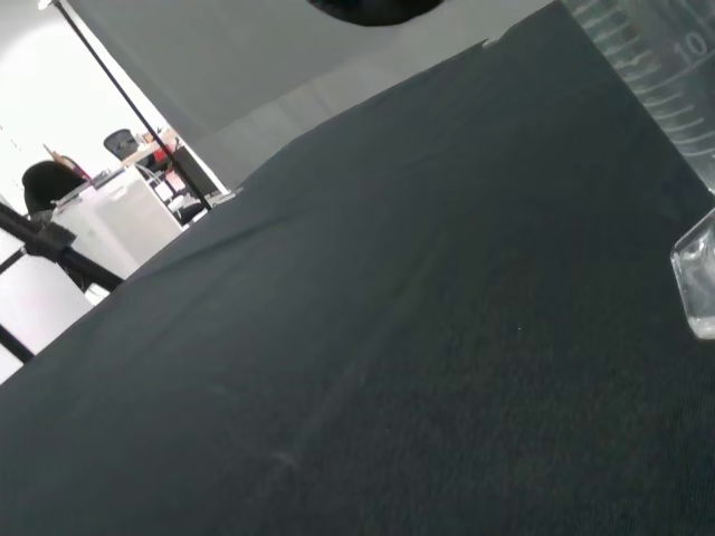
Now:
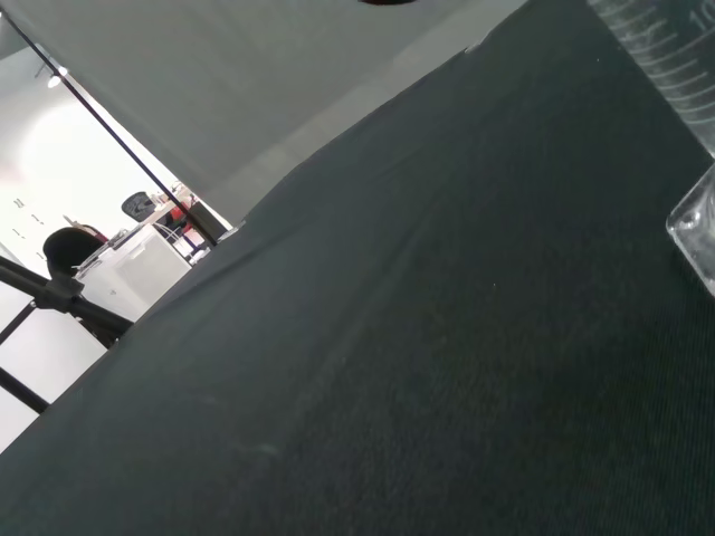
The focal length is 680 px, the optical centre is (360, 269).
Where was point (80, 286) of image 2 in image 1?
[72, 237]
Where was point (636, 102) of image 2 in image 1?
[666, 154]
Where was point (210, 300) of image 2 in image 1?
[210, 274]
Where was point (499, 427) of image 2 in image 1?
[528, 484]
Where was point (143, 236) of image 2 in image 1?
[126, 178]
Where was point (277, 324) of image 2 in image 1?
[287, 318]
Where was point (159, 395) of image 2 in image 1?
[160, 371]
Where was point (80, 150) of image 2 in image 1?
[66, 79]
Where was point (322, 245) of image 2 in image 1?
[331, 238]
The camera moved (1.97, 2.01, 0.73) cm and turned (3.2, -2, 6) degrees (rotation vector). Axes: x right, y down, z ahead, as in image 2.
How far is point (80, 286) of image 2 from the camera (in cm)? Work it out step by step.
In image 1: (72, 237)
Lens distortion: small
Without the rotation = (72, 237) rotated by (-3.2, 2, -6) degrees = (100, 304)
Disparity in x = 100 − 80 = 20 px
Pixels from centre = 100 − 360 = -260 px
Depth = (focal length × move right − pixels from centre × move ahead) ÷ disparity = (680 × 1.97 − (-260) × 0.73) ÷ 20 = (1339.6 − (-189.8)) ÷ 20 = 1529.4 ÷ 20 = 76.5 cm
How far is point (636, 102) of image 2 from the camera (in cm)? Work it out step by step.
In image 1: (666, 154)
Lens distortion: small
Without the rotation = (666, 154) rotated by (-3.2, 2, -6) degrees = (680, 158)
Disparity in y = 158 − 102 = 56 px
Pixels from centre = 158 − 269 = -111 px
Depth = (focal length × move down − pixels from centre × move ahead) ÷ disparity = (680 × 2.01 − (-111) × 0.73) ÷ 56 = (1366.8 − (-81.03)) ÷ 56 = 1447.83 ÷ 56 = 25.9 cm
